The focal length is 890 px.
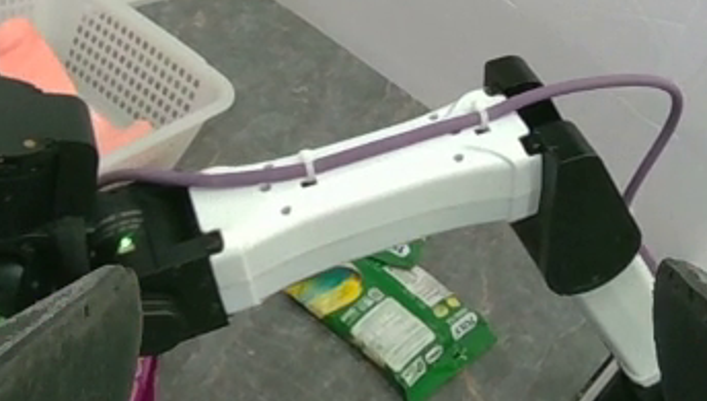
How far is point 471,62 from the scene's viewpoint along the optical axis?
44.36 inches

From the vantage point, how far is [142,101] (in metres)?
0.909

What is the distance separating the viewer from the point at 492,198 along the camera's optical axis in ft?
1.544

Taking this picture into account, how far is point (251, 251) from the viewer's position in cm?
43.6

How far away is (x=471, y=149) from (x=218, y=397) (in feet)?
1.182

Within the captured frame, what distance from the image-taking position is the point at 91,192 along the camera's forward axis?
0.393 metres

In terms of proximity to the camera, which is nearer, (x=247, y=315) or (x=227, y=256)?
(x=227, y=256)

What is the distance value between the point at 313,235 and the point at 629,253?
19.5cm

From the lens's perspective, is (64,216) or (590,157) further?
(590,157)

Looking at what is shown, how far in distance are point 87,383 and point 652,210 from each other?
0.999 m

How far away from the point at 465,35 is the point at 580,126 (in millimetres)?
188

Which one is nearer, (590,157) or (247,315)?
(590,157)

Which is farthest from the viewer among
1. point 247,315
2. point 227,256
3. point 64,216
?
point 247,315

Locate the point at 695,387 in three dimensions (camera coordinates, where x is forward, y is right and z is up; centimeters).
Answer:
(12.5, 4.9, -2.7)

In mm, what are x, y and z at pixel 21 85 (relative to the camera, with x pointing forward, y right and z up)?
(383, -140, 49)

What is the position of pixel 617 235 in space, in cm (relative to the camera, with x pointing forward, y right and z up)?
(50.0, 15.1, -2.0)

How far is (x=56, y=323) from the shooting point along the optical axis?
4.61 inches

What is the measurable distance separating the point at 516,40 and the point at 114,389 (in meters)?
0.991

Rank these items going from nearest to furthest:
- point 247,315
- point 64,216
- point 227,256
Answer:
1. point 64,216
2. point 227,256
3. point 247,315

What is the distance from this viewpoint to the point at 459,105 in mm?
481

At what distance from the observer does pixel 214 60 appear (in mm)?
1079

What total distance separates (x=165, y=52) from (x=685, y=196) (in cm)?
60.0

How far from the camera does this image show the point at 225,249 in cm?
43.1
